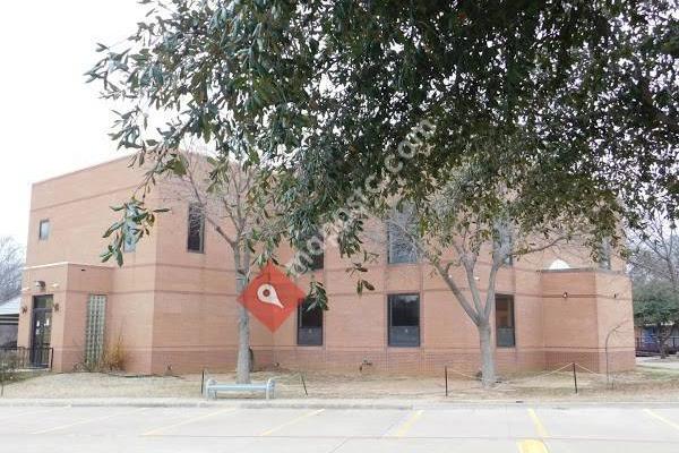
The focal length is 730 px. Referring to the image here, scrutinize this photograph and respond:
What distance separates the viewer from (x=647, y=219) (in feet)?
34.9

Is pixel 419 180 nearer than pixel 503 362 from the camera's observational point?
Yes

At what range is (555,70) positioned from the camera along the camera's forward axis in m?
7.87

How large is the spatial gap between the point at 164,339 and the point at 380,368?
871 centimetres

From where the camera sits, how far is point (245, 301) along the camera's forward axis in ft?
79.7

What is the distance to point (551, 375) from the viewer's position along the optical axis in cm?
2911

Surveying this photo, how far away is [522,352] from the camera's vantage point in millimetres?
30000

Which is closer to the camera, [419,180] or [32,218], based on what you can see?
[419,180]

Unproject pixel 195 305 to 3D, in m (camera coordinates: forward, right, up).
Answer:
(30.48, -6.00, -3.27)

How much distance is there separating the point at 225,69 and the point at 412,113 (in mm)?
1904

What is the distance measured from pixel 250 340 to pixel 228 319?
1.51m

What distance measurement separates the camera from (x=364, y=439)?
13.7 meters

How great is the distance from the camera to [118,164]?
31.4m

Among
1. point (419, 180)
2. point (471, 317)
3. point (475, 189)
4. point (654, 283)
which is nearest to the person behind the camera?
point (419, 180)

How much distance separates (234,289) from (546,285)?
539 inches

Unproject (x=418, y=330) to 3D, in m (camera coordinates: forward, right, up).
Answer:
(29.20, 3.13, -4.13)

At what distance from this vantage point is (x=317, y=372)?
30906mm

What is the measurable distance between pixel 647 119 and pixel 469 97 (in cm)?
197

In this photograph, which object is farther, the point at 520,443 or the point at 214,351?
the point at 214,351

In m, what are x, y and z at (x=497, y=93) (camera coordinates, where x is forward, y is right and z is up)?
(6.55, 1.41, 1.19)

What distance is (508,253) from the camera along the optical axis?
2458 cm

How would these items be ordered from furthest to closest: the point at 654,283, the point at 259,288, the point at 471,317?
the point at 654,283
the point at 259,288
the point at 471,317

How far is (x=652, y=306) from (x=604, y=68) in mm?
44079
